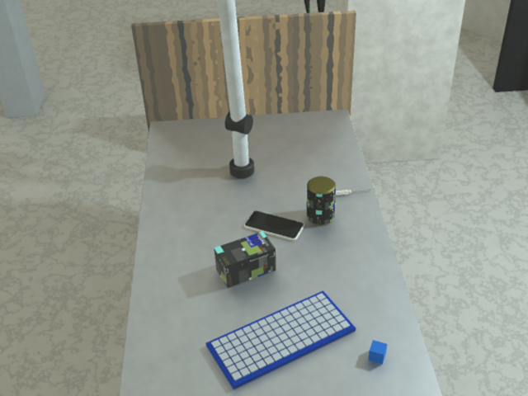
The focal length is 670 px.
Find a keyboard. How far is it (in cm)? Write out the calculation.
Pixel: (279, 338)
Edge pixels: (218, 366), (338, 309)
Size in the image = √((338 - 218)² + (366 - 309)²) = 133 px
Real size ≈ 29.8 cm
Depth = focal length · real size / size in the image = 670 · 29.8 / 133 = 150.1 cm
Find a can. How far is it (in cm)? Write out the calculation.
Pixel: (321, 200)
Edge pixels: (321, 176), (321, 224)
Size in the image = 224 - 176 = 48 px
Real size ≈ 12.5 cm
Depth = focal length · real size / size in the image = 670 · 12.5 / 48 = 174.5 cm
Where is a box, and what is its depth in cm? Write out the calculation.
Pixel: (245, 259)
Edge pixels: (216, 269), (274, 249)
Size in the image = √((274 - 216)² + (269 - 249)²) = 61 px
Real size ≈ 15.0 cm
Depth = focal length · real size / size in the image = 670 · 15.0 / 61 = 164.8 cm
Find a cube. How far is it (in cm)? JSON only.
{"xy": [377, 351], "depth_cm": 137.7}
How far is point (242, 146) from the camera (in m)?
1.859
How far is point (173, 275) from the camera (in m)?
1.613
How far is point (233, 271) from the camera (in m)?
1.551
